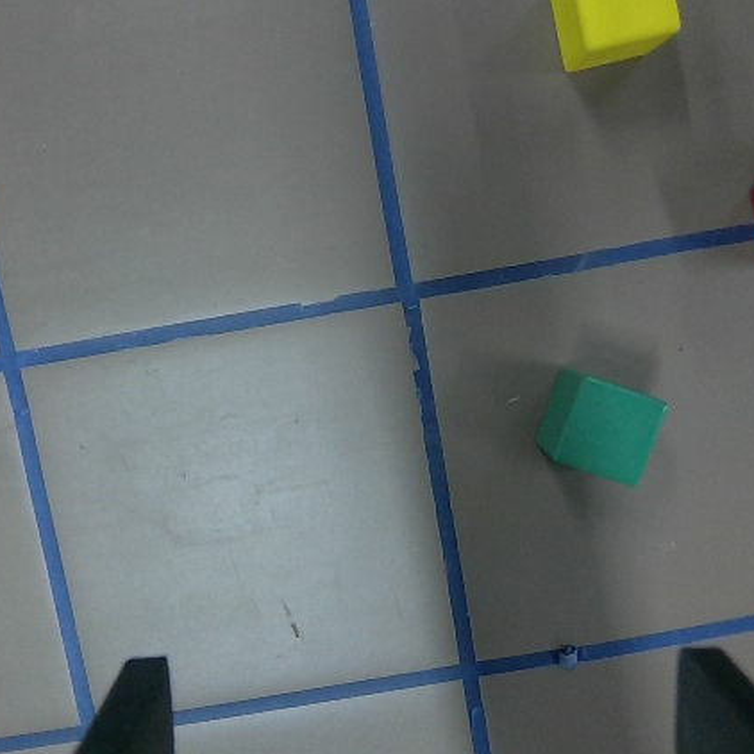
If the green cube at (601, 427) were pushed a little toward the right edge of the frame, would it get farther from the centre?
Yes
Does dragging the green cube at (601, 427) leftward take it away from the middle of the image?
No
